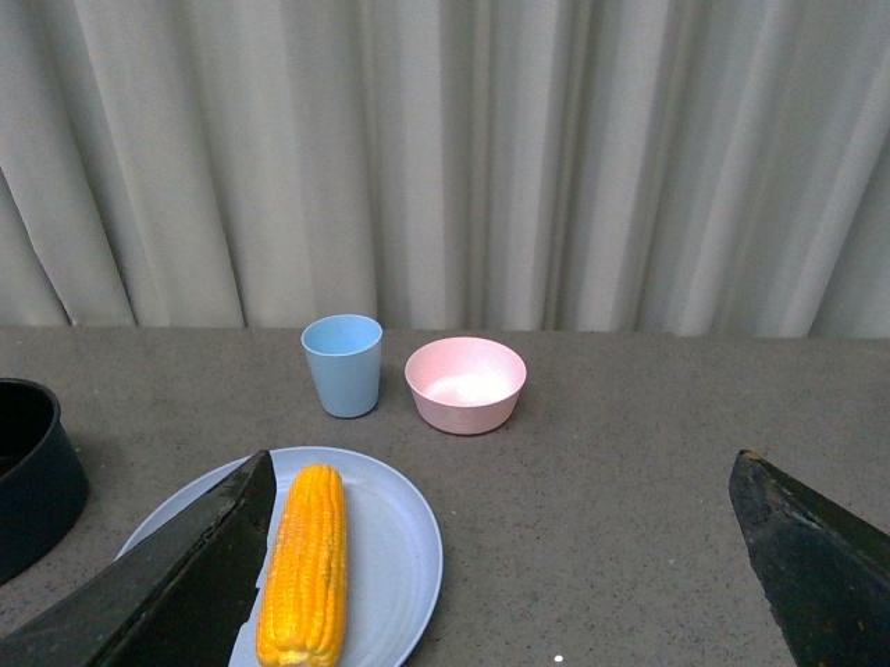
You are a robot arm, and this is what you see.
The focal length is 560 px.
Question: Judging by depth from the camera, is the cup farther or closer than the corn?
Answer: farther

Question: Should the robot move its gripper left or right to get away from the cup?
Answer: right

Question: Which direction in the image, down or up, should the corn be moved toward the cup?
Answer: up

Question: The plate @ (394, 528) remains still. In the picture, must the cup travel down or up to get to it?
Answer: down

